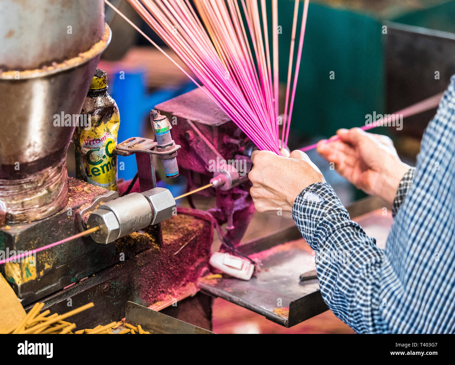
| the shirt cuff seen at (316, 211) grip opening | 9.0 cm. |
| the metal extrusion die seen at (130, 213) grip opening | 5.2 cm. |
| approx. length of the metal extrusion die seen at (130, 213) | 13.0 cm. |
